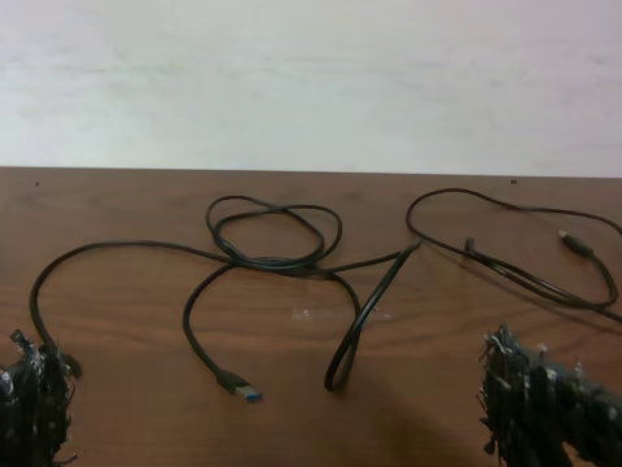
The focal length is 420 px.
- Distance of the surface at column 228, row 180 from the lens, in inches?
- 22.7 in
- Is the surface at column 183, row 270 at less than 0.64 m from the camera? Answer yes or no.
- yes
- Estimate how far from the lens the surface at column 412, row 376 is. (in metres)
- 0.309 m
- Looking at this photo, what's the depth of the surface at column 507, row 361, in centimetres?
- 8.9 cm
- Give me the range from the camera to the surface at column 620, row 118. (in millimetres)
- 624 mm
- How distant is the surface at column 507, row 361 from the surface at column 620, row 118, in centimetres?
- 68.5 cm
